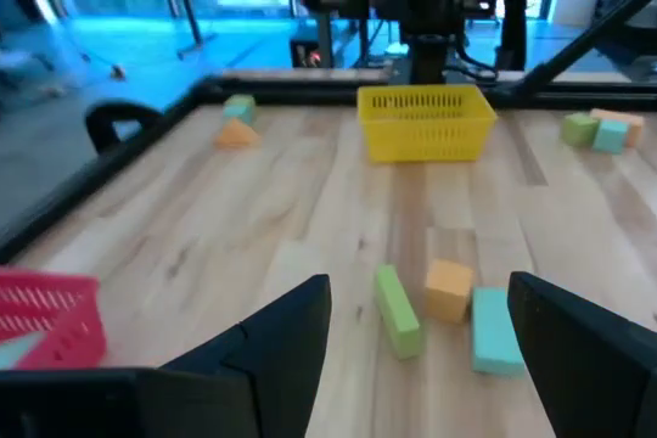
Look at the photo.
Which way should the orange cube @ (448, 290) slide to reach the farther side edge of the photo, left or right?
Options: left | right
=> left
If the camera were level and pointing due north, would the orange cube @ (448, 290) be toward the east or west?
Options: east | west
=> east
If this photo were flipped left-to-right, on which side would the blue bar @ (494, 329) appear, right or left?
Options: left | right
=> left
